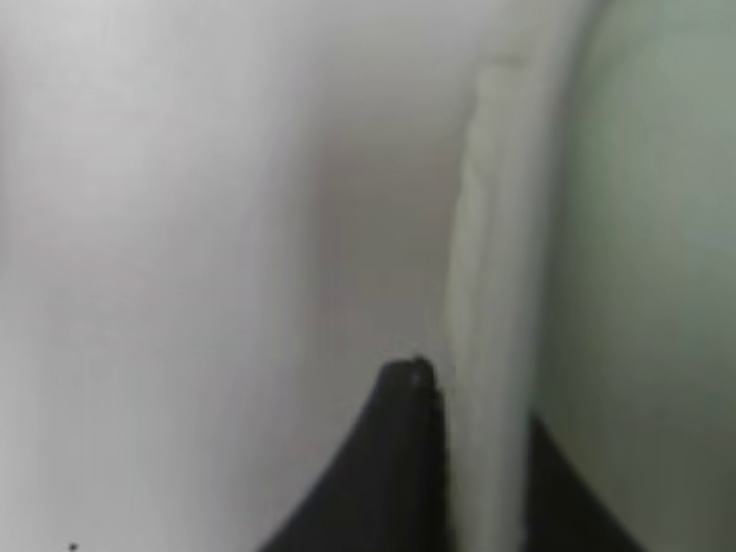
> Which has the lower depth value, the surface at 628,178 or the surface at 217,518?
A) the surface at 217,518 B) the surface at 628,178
B
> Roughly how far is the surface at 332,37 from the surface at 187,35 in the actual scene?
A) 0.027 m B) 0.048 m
A
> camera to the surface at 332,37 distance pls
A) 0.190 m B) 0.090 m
A
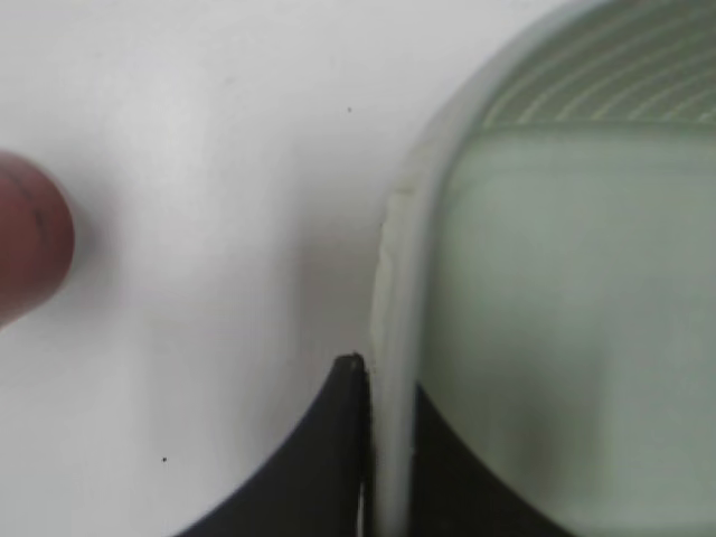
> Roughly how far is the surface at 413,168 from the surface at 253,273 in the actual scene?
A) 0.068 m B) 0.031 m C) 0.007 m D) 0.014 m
A
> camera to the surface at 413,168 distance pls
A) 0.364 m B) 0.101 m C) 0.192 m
C
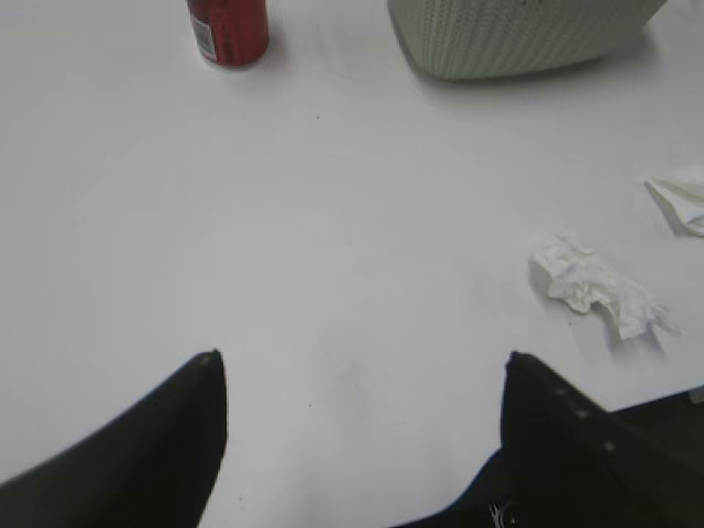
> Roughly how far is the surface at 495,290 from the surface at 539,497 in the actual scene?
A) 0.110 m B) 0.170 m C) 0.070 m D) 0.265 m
D
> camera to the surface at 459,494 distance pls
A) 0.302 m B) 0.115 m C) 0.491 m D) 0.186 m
A
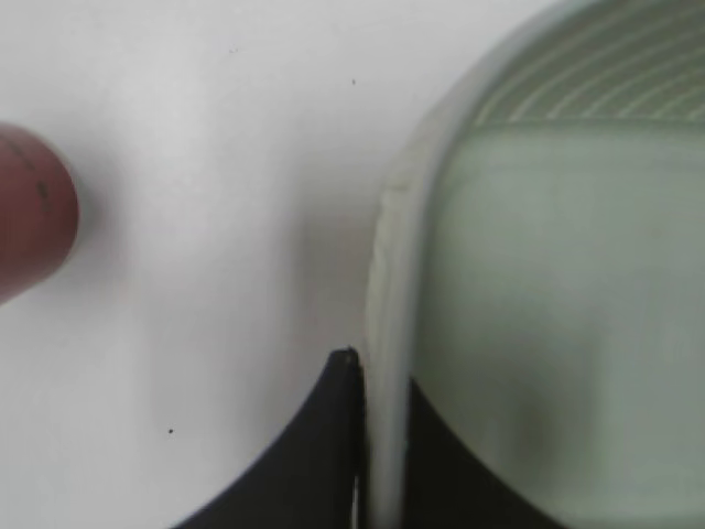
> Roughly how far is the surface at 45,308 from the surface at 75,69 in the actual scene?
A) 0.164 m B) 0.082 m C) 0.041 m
B
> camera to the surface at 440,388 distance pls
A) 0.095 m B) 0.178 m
B
